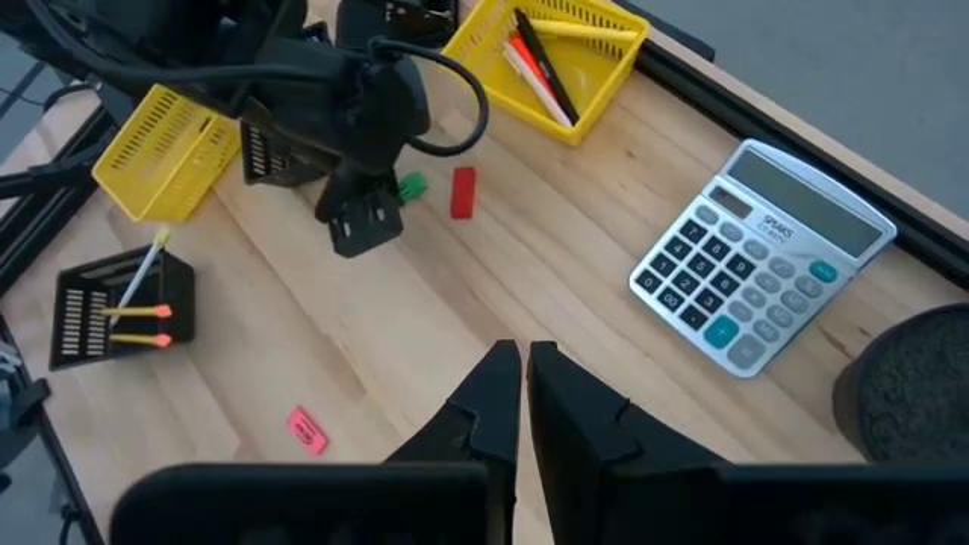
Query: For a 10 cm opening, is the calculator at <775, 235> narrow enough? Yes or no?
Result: no
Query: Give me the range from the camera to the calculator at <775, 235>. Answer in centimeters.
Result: Roughly 35.8 cm.
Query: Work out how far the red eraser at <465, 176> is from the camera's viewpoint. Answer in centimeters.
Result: I'd say 47.2 cm.
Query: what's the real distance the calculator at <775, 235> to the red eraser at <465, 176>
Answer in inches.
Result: About 10.5 in apart.
